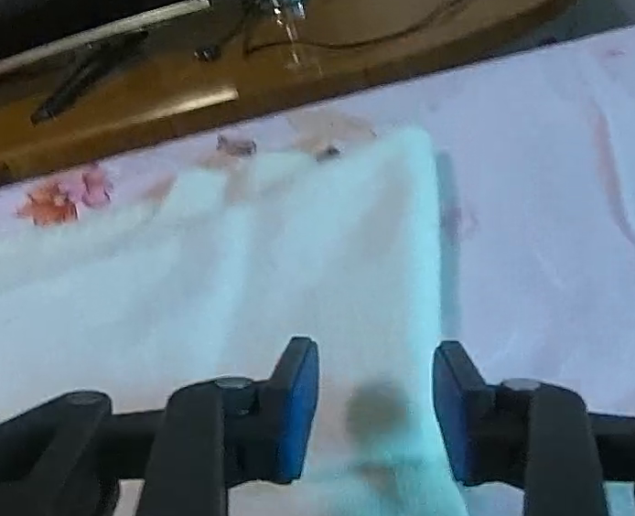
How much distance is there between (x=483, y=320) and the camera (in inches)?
8.78

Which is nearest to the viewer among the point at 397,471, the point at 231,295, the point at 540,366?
the point at 397,471

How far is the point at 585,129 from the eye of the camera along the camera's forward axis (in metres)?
0.300

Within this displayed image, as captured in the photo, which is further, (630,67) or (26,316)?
(630,67)

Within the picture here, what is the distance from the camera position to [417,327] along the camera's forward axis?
0.218m

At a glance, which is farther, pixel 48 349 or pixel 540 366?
pixel 48 349

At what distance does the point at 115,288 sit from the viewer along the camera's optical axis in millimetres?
287

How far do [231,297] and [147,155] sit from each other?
16.6cm

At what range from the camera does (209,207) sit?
0.317 meters

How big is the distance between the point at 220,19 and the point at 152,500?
872 mm

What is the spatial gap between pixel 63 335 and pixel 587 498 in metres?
0.243

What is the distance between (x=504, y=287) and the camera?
233 mm

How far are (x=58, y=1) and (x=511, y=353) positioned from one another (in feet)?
2.428

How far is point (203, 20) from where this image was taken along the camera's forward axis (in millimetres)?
877

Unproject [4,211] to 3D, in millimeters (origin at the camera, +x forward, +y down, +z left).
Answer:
(383, -24, 188)

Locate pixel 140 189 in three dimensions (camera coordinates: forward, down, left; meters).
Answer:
(0.359, -0.035, 0.095)

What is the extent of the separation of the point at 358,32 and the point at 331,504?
2.082ft

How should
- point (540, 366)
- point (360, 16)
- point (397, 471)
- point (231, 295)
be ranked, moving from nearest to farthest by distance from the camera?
point (397, 471) → point (540, 366) → point (231, 295) → point (360, 16)

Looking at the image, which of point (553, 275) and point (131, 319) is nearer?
point (553, 275)

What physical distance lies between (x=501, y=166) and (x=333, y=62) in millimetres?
406

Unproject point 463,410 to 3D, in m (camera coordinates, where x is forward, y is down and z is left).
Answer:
(0.106, 0.024, -0.023)

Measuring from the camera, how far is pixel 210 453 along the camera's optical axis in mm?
81

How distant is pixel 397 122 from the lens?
1.155ft
